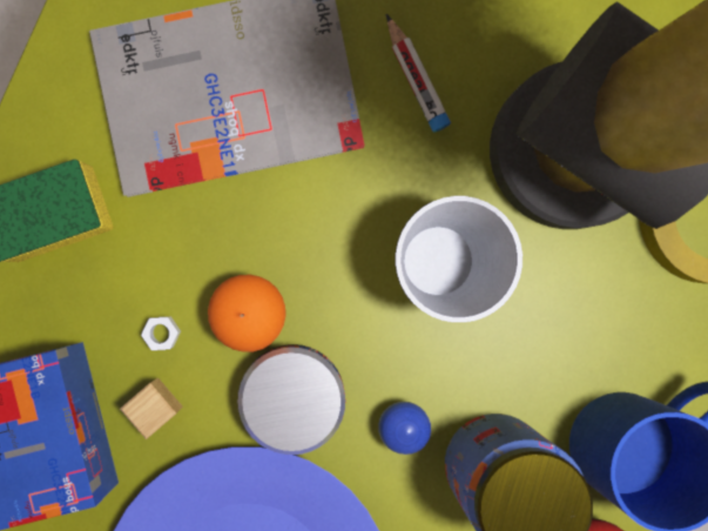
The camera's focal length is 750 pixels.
From the point at (x=675, y=62), how far is the marker at (x=418, y=78)? In metres, please.
=> ~0.283 meters
What is the distance between the camera and the nut at (x=150, y=337)? In metres, please.
=> ~0.600 meters
Need depth of the book at (x=227, y=88) from the camera. In metres, please.
=> ~0.605 meters
What's the straight distance from the nut at (x=150, y=337) over to the point at (x=257, y=176)? In metres, please.
=> ~0.158 meters
Is the marker at (x=418, y=78) nearer to the point the photo was taken from than the point at (x=675, y=62)? Return a boolean.
=> false
The point at (x=195, y=177) — depth? In metres, please.
=> ~0.603 meters
What's the z-distance of the point at (x=513, y=167) from the camera? In metres, please.
=> ~0.590 meters
So how far away from us is the point at (x=257, y=176) in this picture? In metres, please.
=> ~0.617 meters
